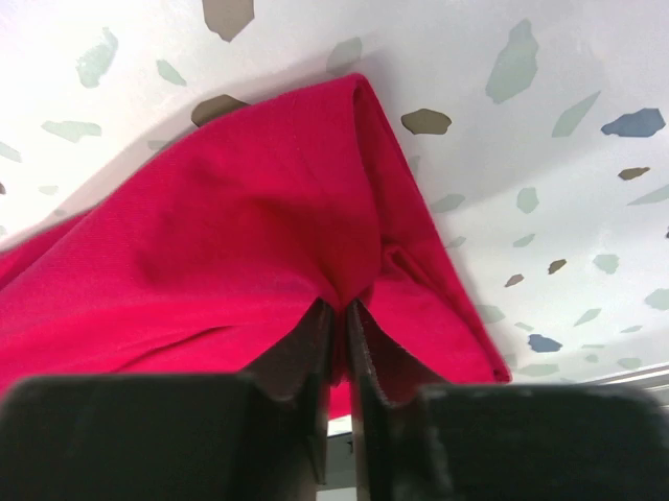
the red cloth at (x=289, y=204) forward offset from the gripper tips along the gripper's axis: 0.7 inches
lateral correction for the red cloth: left
